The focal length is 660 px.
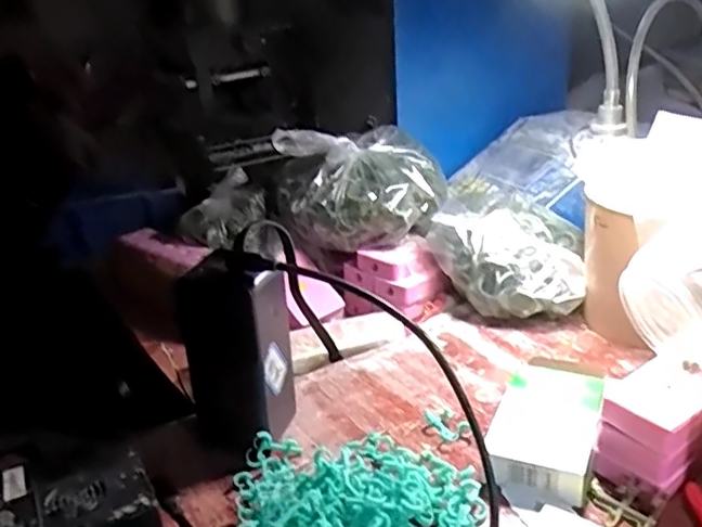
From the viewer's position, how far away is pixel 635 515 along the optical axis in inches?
14.73

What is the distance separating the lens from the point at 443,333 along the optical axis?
566 mm

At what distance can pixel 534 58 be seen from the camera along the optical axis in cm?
73.0

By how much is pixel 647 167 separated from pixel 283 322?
1.056 ft

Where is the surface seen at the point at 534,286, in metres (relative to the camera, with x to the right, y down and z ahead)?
(0.154, 0.020, 0.553)

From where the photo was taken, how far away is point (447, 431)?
45.0 cm

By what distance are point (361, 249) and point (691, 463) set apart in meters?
0.326

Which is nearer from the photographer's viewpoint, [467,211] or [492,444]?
[492,444]

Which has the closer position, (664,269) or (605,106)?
(664,269)

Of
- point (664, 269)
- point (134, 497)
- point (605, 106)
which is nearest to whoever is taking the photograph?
point (134, 497)

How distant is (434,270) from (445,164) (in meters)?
0.184

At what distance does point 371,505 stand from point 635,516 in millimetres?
155

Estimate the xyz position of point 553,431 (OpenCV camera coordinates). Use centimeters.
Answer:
(12.5, 10.4, 40.8)

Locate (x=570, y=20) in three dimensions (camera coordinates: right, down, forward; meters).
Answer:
(0.241, -0.268, 0.727)

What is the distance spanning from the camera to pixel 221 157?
0.780 m

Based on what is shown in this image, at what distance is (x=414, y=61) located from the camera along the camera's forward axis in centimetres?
66.4

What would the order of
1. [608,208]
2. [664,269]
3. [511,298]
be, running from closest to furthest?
[664,269]
[608,208]
[511,298]

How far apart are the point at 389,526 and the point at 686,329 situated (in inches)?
9.76

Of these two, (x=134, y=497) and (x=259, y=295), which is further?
(x=259, y=295)

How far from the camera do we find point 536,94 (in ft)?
2.492

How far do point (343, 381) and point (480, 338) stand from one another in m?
0.127

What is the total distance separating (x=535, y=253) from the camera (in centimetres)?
56.4

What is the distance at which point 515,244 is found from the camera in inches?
22.37
